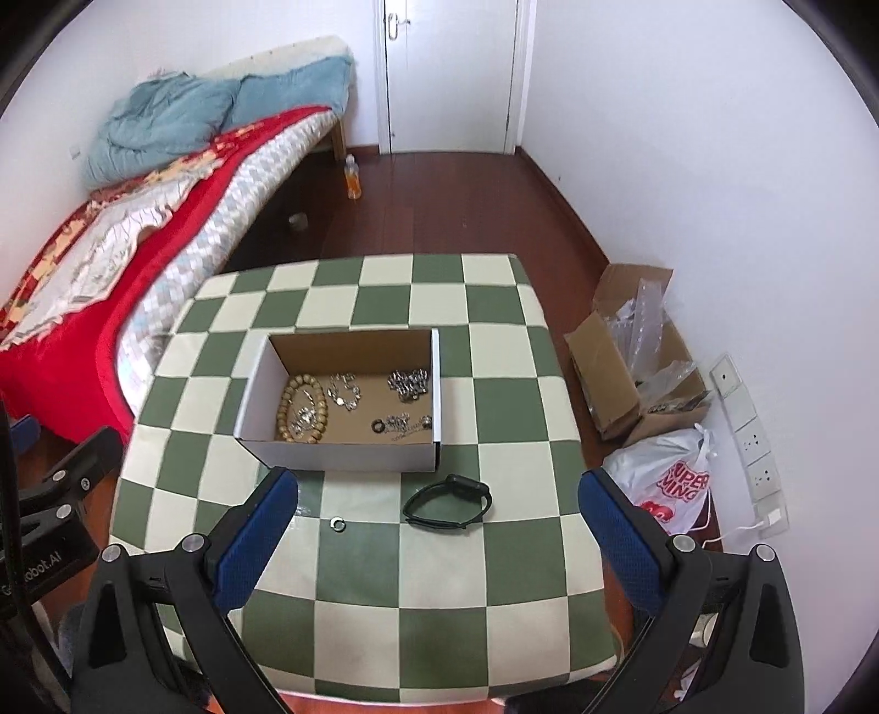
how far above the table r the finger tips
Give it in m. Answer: Roughly 0.188 m.
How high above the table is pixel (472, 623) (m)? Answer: Roughly 0.000 m.
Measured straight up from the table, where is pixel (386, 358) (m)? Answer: Roughly 0.028 m.
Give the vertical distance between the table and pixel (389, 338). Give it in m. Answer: Roughly 0.059 m.
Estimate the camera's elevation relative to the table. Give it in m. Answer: Roughly 0.315 m.
